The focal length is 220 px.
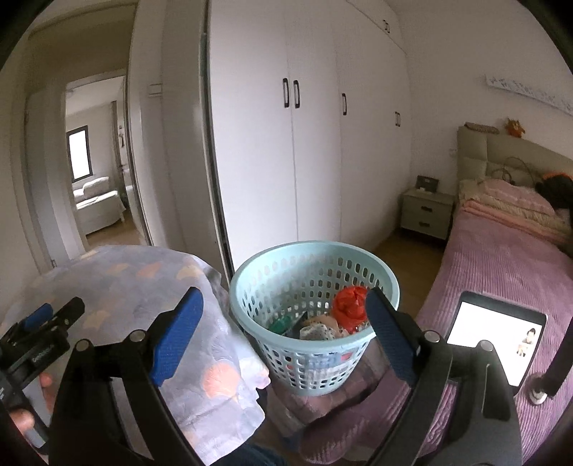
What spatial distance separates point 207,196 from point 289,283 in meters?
0.421

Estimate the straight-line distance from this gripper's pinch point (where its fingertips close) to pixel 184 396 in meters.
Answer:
0.163

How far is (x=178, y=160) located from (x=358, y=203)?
104.3 centimetres

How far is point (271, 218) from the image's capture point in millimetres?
845

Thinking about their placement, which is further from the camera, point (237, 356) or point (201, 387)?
point (237, 356)

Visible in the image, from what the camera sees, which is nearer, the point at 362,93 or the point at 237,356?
the point at 237,356

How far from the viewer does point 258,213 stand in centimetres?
78.9

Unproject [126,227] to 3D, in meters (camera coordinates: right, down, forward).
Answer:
(-2.473, -0.090, 2.749)

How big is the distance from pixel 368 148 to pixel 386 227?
2.678ft

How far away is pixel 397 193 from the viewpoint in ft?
5.872

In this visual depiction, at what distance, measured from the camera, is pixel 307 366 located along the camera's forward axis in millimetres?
266

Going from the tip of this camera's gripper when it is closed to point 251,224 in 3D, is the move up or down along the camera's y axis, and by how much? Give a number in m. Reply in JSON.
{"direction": "up", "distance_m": 0.065}

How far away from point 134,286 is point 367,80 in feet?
4.972

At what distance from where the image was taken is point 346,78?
3.076 feet

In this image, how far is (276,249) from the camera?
1.405ft

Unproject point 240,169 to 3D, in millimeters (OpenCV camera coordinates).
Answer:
(-148, -205, 684)

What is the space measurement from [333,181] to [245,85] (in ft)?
2.116

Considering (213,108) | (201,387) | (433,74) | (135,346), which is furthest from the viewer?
(433,74)

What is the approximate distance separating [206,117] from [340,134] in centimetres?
69.6

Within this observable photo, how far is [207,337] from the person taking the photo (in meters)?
0.229

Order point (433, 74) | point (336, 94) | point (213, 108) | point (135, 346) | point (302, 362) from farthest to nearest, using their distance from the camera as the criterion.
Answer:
point (433, 74) → point (336, 94) → point (213, 108) → point (302, 362) → point (135, 346)

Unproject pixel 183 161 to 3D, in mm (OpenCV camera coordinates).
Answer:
(-421, -291, 802)

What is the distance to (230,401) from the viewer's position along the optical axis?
0.173 m

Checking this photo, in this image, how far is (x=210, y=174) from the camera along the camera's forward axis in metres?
0.649

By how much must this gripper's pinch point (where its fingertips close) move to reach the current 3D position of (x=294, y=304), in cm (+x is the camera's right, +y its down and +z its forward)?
(1.6, 12.1, 33.9)

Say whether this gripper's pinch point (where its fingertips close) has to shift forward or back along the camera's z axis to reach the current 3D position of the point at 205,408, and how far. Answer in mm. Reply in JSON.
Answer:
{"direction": "forward", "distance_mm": 22}
